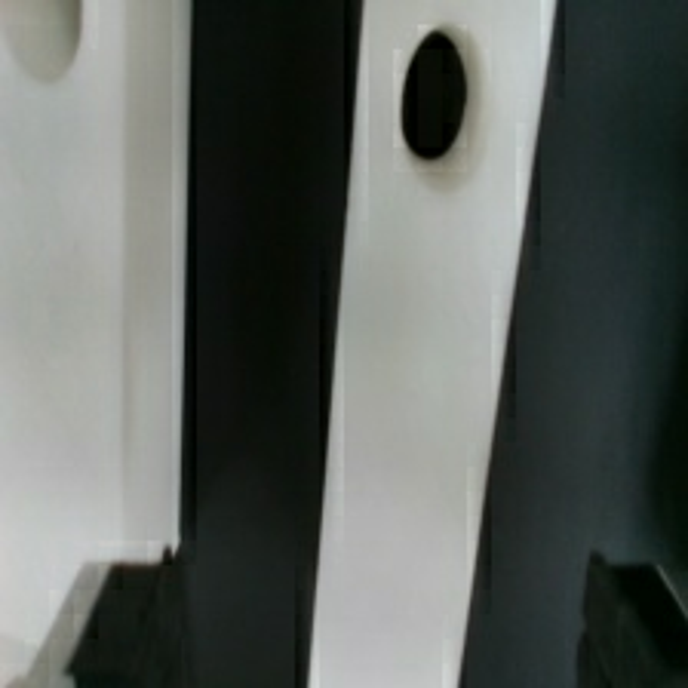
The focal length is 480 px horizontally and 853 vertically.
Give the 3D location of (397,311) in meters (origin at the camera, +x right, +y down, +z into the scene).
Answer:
(0.009, -0.003, 0.086)

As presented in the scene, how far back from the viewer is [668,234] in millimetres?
110

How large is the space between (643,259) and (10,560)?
0.145m

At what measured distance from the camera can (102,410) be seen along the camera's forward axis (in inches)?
3.81

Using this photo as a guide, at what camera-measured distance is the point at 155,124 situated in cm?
9.8

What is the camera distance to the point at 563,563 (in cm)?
12.5

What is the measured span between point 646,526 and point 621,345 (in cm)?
2.8

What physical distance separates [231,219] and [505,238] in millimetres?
64

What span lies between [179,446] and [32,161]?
0.166ft

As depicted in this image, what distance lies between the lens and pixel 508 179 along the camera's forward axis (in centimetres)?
8.2

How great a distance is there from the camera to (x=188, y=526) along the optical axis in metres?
0.129

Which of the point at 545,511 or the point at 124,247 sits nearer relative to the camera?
the point at 124,247

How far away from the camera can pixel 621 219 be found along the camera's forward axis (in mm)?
111

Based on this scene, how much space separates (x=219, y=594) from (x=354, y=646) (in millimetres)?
50

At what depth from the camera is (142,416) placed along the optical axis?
104 mm

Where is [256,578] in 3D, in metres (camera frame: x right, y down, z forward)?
(-0.025, 0.036, 0.131)

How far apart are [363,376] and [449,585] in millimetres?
29

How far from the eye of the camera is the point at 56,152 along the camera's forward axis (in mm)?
89

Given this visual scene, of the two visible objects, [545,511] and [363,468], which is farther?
[545,511]

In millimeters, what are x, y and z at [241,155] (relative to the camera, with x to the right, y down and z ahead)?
(-25, -24, 113)
